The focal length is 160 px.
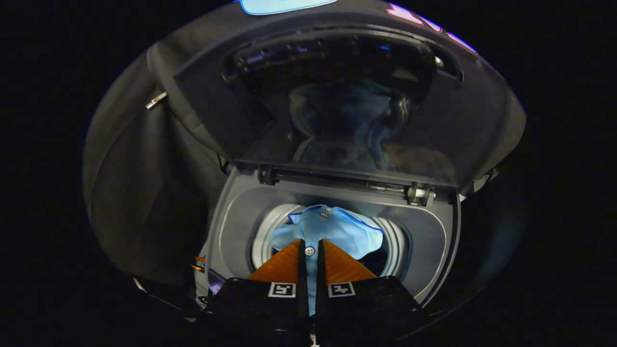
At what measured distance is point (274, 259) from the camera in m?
0.10

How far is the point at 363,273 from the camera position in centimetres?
7.9

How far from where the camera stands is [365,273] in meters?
0.08

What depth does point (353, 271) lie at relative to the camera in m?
0.08
